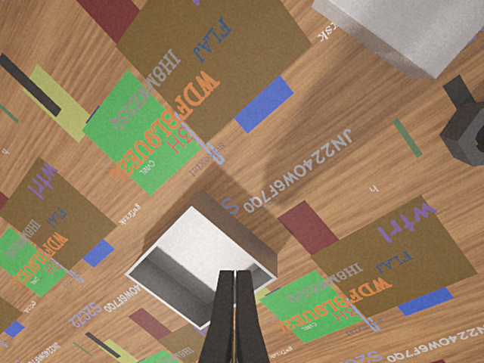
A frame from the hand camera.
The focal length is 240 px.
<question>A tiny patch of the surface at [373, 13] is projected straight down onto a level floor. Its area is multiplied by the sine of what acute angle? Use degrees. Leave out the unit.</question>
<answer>90</answer>
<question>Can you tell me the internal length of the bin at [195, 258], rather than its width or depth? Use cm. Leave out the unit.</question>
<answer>7</answer>
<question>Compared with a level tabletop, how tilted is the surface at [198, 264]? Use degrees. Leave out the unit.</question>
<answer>0</answer>
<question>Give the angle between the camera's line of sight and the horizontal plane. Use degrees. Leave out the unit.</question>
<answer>65</answer>
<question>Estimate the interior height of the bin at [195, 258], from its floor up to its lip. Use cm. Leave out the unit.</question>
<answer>2</answer>
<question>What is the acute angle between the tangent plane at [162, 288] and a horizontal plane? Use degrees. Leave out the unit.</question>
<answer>90</answer>
